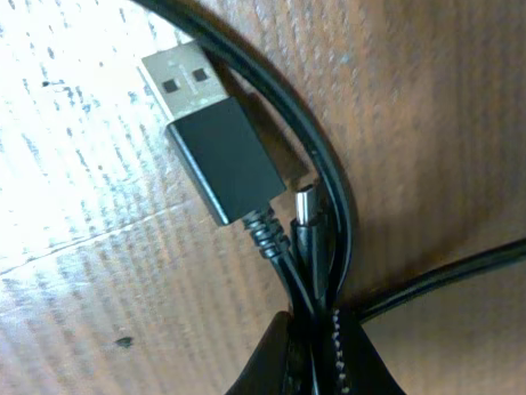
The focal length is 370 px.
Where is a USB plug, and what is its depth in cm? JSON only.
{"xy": [212, 134], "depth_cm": 7.0}
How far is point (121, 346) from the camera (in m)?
0.099
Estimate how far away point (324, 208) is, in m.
0.085
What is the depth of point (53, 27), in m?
0.069
